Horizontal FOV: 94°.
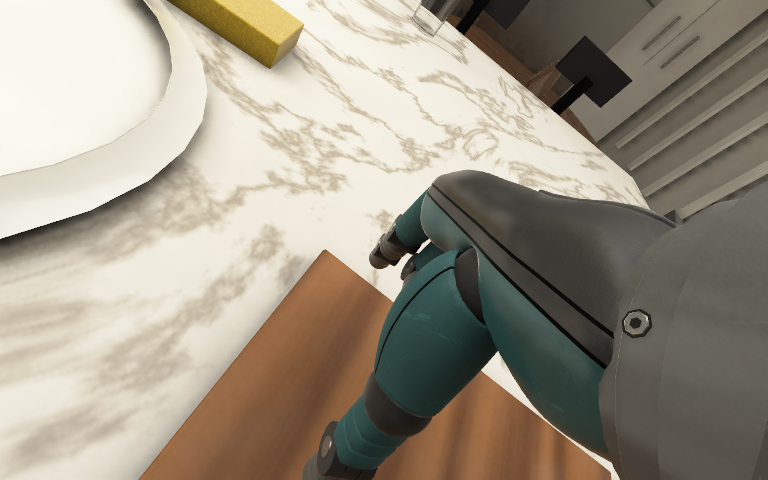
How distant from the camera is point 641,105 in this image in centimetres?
246.6

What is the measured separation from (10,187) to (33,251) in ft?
0.106

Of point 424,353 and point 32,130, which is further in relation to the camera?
point 32,130

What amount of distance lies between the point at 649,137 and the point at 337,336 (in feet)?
9.270

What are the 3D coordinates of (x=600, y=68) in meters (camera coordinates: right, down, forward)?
(0.861, -0.682, 1.424)

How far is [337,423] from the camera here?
0.410ft

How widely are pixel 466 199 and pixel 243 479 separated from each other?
0.159 meters

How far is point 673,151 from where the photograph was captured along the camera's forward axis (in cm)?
210.6

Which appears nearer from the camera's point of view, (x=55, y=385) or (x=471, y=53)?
(x=55, y=385)

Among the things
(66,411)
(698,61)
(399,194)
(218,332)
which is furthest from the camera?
(698,61)

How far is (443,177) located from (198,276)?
0.551 ft

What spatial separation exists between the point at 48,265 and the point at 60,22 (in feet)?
0.659

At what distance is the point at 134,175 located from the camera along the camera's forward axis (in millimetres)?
217

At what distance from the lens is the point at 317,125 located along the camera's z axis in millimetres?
372

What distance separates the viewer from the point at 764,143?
168.7 centimetres

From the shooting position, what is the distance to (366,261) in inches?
11.93

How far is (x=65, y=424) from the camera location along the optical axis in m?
0.154

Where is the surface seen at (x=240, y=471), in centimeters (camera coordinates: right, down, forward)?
(-6.5, 10.5, 16.3)

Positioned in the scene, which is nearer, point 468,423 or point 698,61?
point 468,423

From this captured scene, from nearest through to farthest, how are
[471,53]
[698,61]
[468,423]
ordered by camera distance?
[468,423] → [471,53] → [698,61]

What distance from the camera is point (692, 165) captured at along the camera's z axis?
1.883 m

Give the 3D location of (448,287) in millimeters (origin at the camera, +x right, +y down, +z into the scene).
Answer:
(16, 12, 88)

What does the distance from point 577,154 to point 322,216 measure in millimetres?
831
